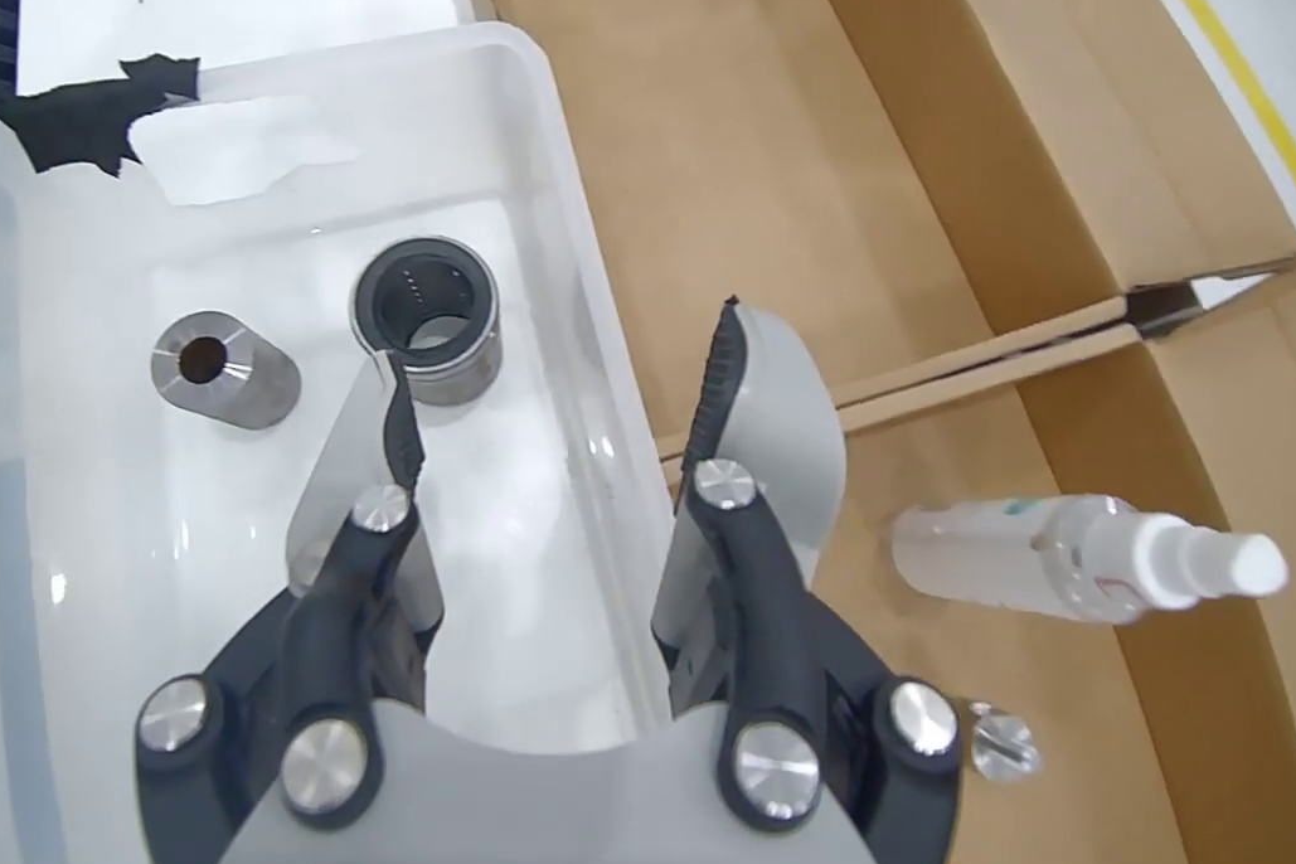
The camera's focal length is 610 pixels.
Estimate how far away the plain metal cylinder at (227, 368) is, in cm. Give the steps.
True size ~ 3.6 cm
Opposite edges: (211, 417), (242, 324)
Size in the image = sqrt((242 - 211)**2 + (417 - 324)**2) = 98 px
Distance from the camera = focal length * true size / size in the image = 610 * 3.6 / 98 = 22.4 cm
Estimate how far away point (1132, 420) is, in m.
0.235
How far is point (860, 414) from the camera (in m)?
0.211
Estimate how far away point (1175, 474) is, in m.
0.224
